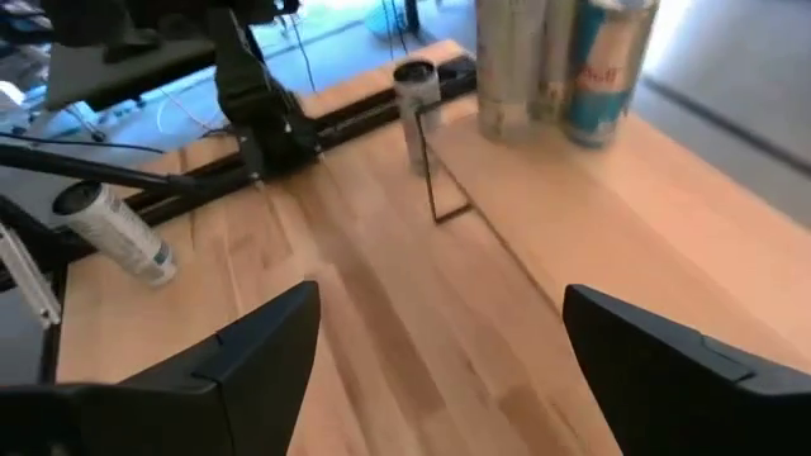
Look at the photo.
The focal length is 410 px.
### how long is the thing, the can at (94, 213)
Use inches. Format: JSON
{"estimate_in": 6.3}

